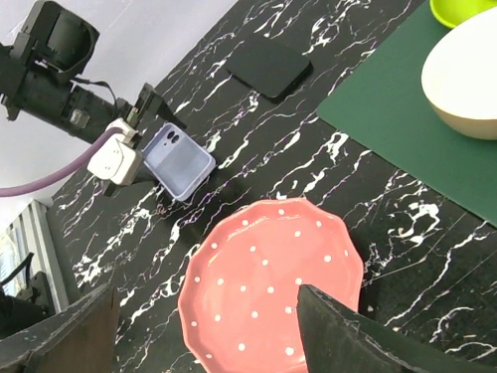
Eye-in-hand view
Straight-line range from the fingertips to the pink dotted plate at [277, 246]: 26.6 cm.
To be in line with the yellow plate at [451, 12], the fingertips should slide 25.6 cm to the right.
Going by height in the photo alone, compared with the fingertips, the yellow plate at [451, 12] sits higher.
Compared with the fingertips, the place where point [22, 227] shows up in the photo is higher.
